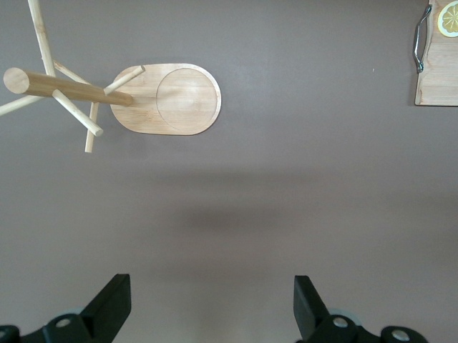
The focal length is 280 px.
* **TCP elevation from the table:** 16.3 inches.
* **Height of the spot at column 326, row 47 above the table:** 0.0 inches.
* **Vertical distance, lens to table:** 22.1 inches.
